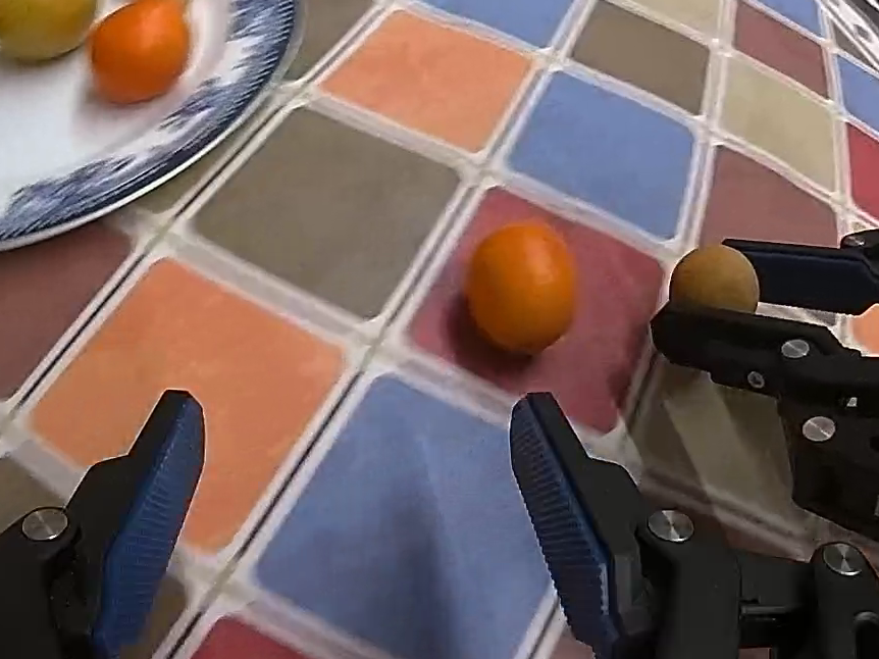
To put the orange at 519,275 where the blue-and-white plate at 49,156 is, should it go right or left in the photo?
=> left
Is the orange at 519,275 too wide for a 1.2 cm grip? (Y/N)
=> Y
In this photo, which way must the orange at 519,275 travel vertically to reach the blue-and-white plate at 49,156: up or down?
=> up
